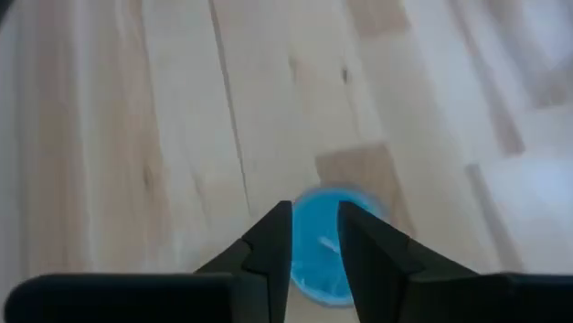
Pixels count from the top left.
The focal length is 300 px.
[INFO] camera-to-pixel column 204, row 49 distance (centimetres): 19.9
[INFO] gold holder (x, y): can't see any gold holder
